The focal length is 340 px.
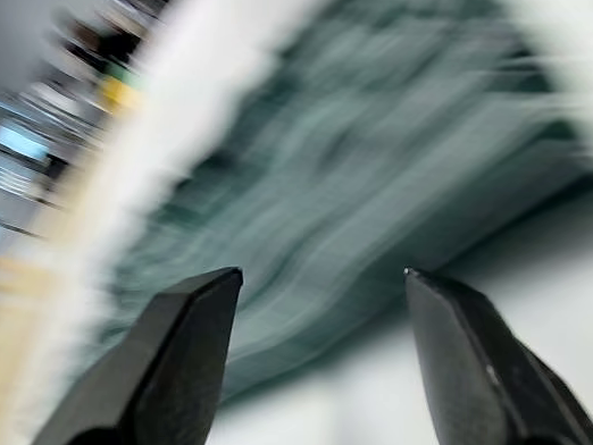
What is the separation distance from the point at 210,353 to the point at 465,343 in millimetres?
54

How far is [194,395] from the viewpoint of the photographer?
0.070 meters

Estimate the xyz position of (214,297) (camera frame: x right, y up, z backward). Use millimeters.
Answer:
(-19, -18, -79)

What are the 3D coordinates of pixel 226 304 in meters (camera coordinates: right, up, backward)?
(-0.018, -0.021, -0.088)

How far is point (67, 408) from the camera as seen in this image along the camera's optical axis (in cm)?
5.2

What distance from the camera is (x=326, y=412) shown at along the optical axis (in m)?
0.126

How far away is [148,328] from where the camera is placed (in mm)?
64

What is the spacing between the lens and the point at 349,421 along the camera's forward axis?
117 mm

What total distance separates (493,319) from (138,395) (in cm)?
6.3

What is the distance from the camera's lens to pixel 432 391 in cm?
7.6

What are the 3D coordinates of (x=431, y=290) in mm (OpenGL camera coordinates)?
(31, -15, -76)

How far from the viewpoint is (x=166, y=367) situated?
0.059 m

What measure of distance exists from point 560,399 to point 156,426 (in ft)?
0.218

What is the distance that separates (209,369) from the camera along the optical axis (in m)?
0.078

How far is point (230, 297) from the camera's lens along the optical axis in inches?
3.57
